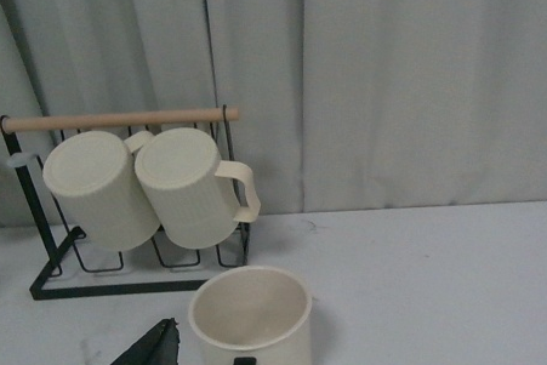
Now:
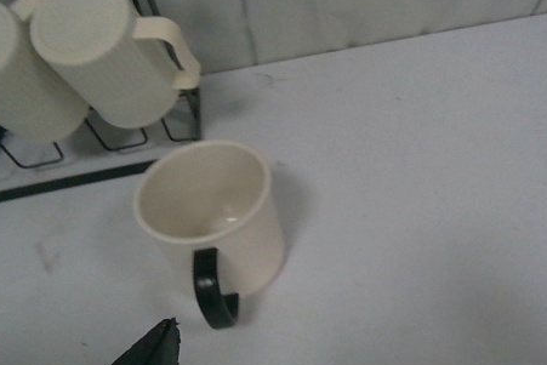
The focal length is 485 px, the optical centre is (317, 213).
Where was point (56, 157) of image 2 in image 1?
[117, 265]
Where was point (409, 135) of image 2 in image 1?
[434, 288]
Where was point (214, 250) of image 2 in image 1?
[253, 359]
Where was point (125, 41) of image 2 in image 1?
[208, 176]
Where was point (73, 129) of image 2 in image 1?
[140, 243]
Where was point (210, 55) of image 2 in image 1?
[266, 199]
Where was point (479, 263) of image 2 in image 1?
out of view
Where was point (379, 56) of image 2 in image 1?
[411, 218]
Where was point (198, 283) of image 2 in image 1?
out of view
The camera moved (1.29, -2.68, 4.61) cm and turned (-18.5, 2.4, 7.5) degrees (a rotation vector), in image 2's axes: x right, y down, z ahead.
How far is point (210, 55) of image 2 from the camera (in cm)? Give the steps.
In image 1: (266, 199)
Lens distortion: small
With the camera's turn undone = (266, 199) rotated by (18.5, -2.4, -7.5) degrees = (229, 44)
Parallax in x = 229 - 210 = 19 px
Pixels from centre = 229 - 317 = -88 px
Depth = (focal length * move right - pixels from centre * move ahead) / parallax = (485 * 1.29 - (-88) * 4.61) / 19 = (625.65 - (-405.68)) / 19 = 1031.33 / 19 = 54.3 cm
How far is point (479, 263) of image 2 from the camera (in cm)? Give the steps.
In image 1: out of view, so can't triangulate
Depth: about 36.9 cm
